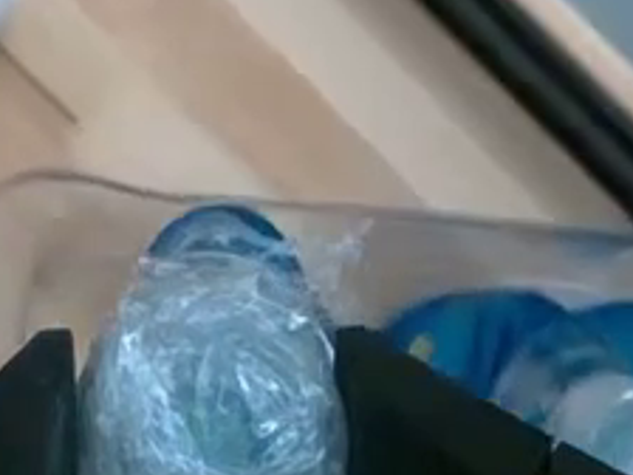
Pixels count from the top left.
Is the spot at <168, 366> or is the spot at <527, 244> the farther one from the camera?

the spot at <527, 244>

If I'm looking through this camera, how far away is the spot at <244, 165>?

0.353 metres

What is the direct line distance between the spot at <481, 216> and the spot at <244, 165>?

0.093 metres

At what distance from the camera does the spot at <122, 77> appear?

0.347 metres

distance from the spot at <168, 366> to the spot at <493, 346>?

0.184 metres

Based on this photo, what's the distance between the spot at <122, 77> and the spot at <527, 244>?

0.167 metres

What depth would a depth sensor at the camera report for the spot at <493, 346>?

0.270 metres

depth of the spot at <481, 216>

0.370 metres

